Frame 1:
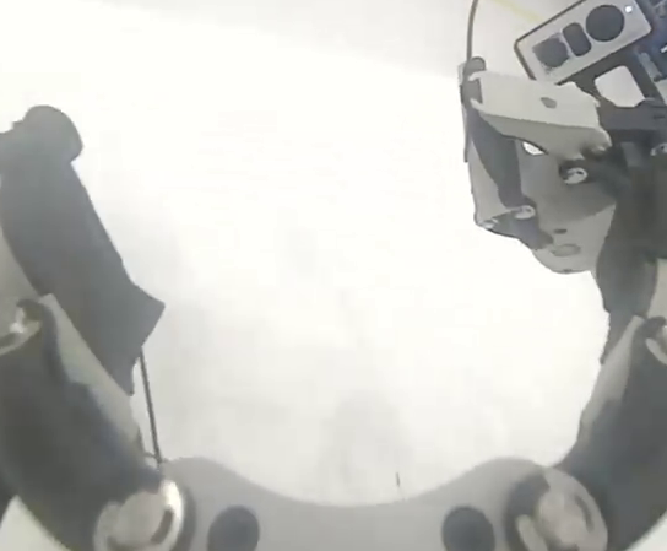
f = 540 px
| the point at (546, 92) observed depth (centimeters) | 18.1 |
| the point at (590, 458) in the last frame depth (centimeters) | 7.6 |
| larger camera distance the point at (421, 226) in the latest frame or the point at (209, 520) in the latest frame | point at (421, 226) in the latest frame |
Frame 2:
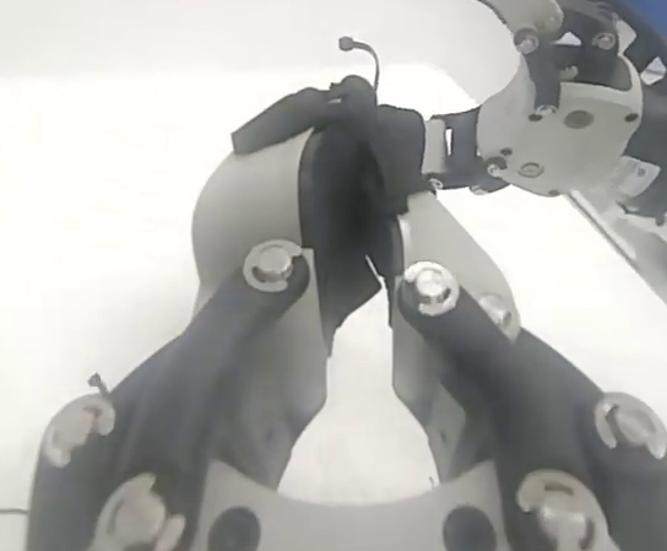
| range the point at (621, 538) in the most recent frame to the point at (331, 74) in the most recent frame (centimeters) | 61.8 |
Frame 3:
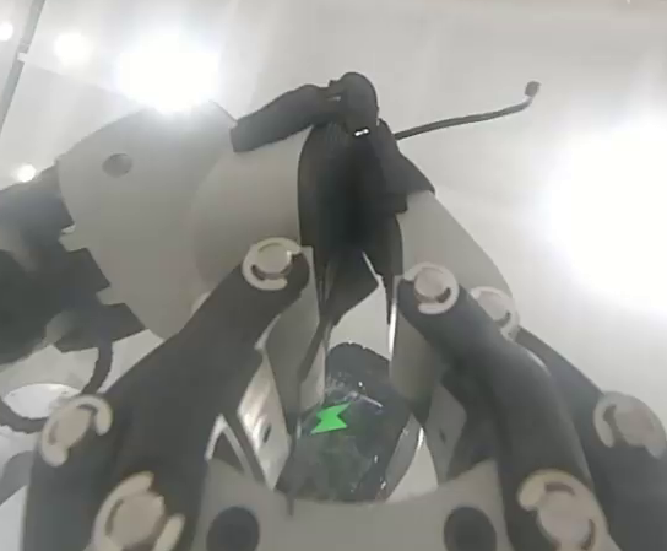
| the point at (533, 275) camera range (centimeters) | 238.3 |
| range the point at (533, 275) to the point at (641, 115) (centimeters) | 80.4 |
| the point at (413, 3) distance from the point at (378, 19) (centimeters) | 24.1 |
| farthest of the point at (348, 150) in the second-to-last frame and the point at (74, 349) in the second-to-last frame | point at (74, 349) in the second-to-last frame |
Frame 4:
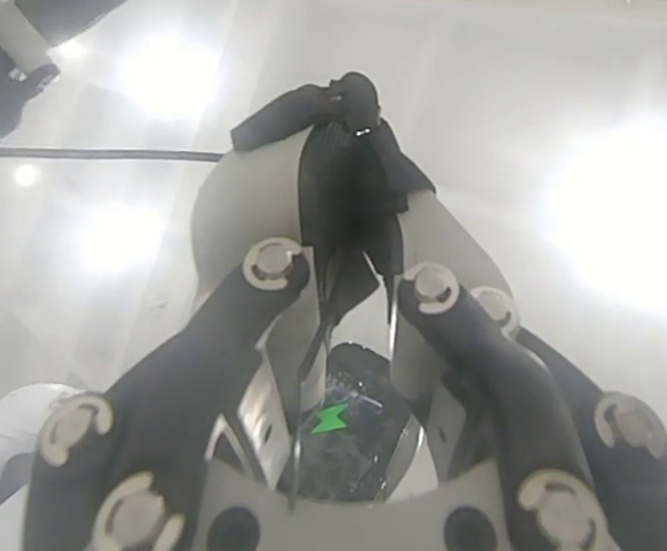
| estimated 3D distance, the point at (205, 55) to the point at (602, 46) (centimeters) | 257.2 |
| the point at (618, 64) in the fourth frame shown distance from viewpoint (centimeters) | 230.3 |
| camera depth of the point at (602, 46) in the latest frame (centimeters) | 233.1 |
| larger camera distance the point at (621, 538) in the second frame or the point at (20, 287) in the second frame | point at (20, 287) in the second frame |
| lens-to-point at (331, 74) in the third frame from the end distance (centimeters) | 62.2 |
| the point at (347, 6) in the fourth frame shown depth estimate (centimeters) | 305.1 |
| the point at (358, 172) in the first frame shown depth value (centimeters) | 51.2 |
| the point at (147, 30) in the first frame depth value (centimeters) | 41.2 |
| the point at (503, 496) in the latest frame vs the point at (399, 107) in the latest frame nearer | point at (503, 496) in the latest frame |
